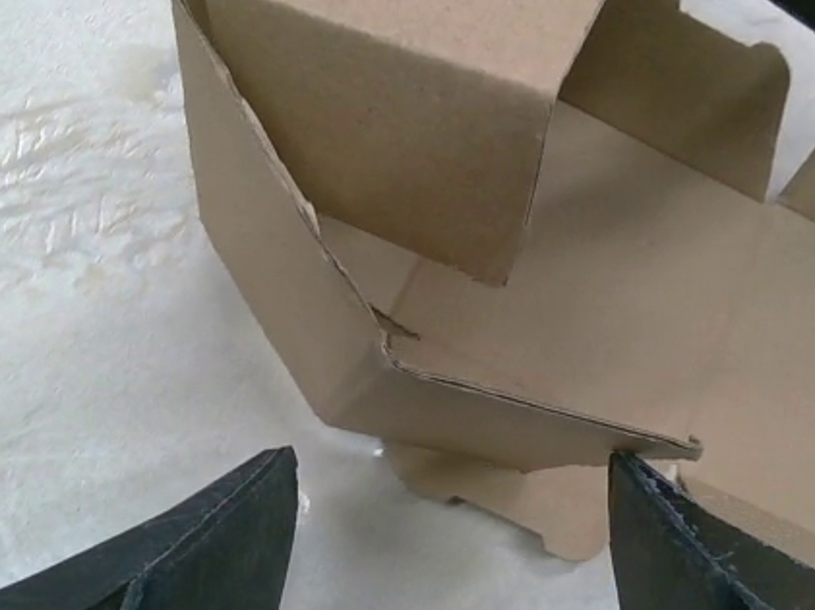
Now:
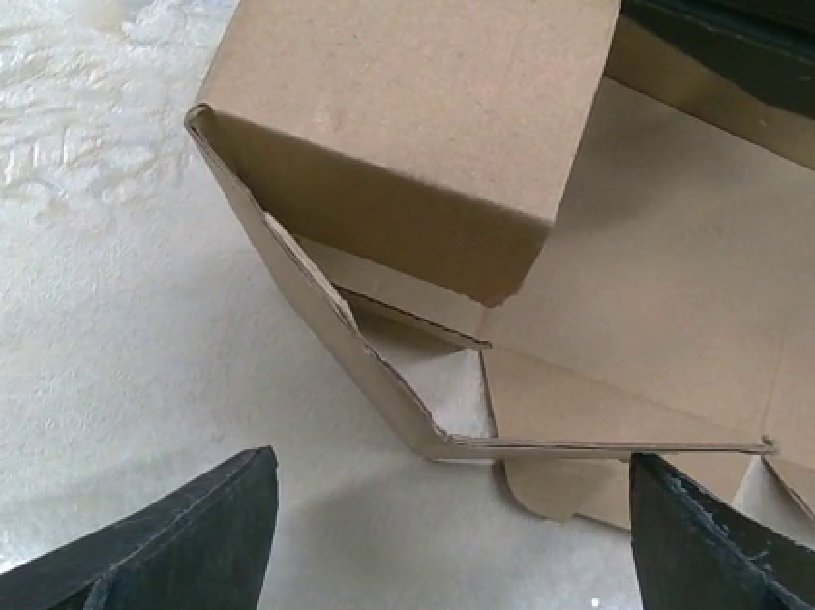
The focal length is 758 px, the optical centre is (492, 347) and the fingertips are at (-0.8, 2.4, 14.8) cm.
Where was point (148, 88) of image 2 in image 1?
[178, 153]
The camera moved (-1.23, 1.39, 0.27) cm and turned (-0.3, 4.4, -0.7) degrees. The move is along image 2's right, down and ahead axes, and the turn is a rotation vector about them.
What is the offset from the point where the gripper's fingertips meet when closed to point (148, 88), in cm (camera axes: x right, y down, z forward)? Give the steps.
In image 1: (178, 153)
Lens distortion: small
With the camera's turn undone = (178, 153) rotated by (0.3, -4.4, 0.7) degrees = (109, 137)
Disparity in y = 137 - 88 = 49 px
Pixels from centre = 137 - 347 = -210 px
Depth = (focal length · move down - pixels from centre · move ahead) / disparity = (758 · 1.39 - (-210) · 0.27) / 49 = (1053.62 - (-56.7)) / 49 = 1110.32 / 49 = 22.7 cm
Right of the camera = (x - centre x) · depth / focal length = (148 - 492) · 22.7 / 758 = -10.3 cm
Down from the camera = (y - centre y) · depth / focal length = (88 - 347) · 22.7 / 758 = -7.8 cm
Offset = (right, down, depth) - fingertips = (-10.3, -7.8, 22.7) - (-0.8, 2.4, 14.8) = (-9.5, -10.2, 7.9) cm
Would closing now pinch that exact spot? no
